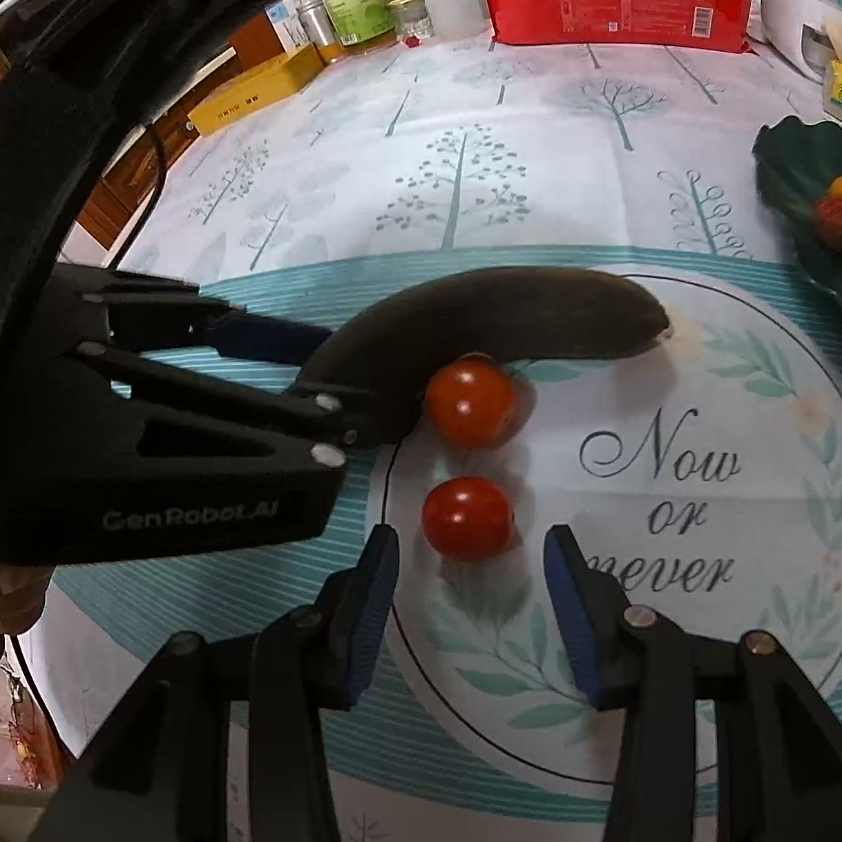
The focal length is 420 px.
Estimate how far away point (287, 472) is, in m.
0.068
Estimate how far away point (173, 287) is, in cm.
12.3
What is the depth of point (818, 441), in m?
0.119
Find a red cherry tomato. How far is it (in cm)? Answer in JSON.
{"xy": [467, 512], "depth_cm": 11.8}
